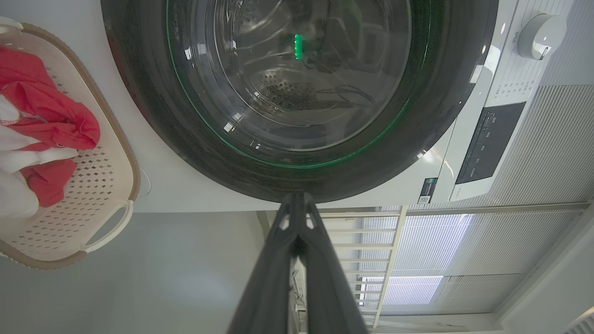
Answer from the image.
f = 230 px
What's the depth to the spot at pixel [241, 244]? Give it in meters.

1.371

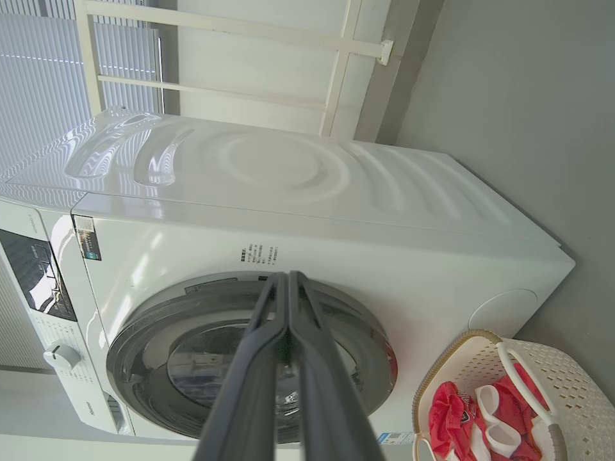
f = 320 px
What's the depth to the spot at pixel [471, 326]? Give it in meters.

0.540

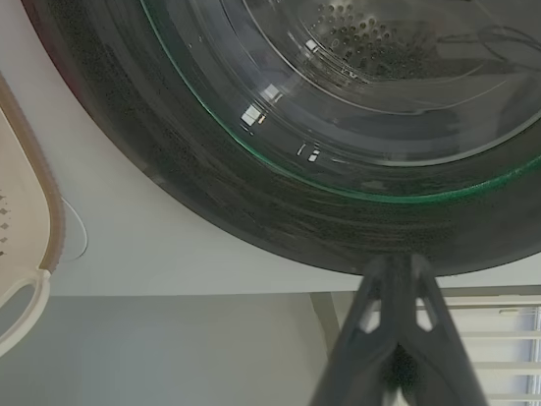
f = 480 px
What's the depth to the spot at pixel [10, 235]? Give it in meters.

0.507

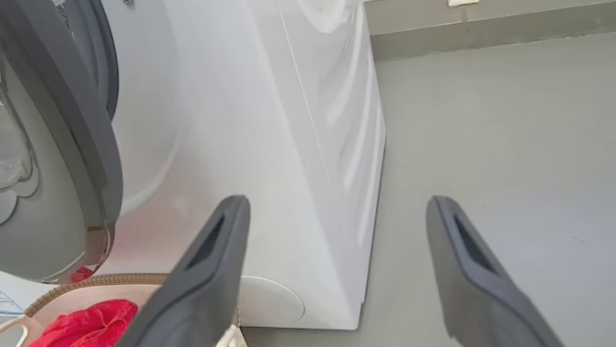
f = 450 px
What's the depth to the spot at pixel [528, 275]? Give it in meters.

0.600

